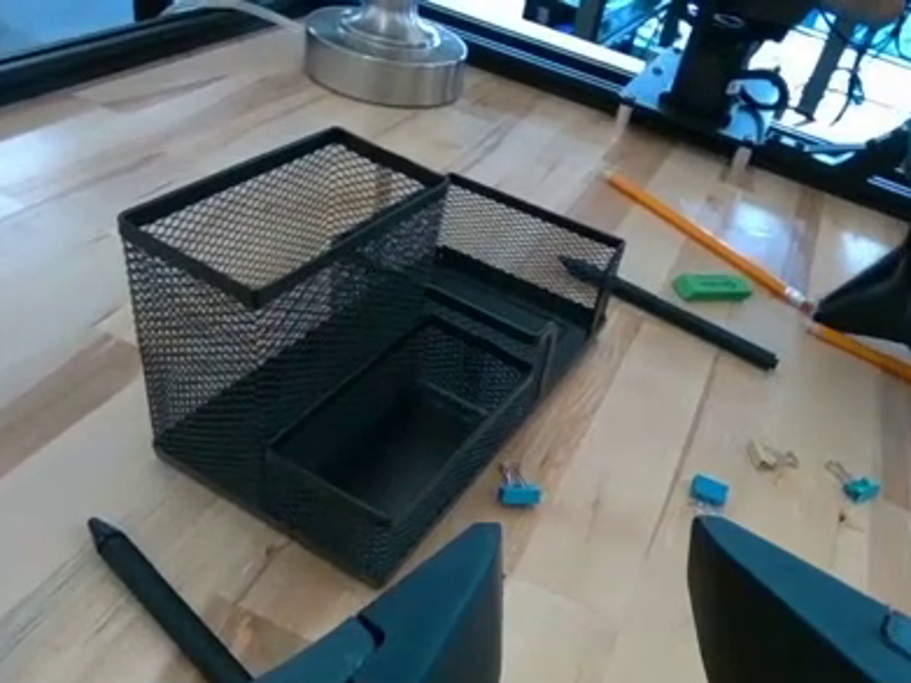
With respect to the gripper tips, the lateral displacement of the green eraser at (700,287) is 9.0 cm right.
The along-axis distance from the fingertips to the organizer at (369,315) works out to 18.0 cm.
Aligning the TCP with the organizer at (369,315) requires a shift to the left.
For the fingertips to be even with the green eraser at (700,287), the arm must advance 35.9 cm.
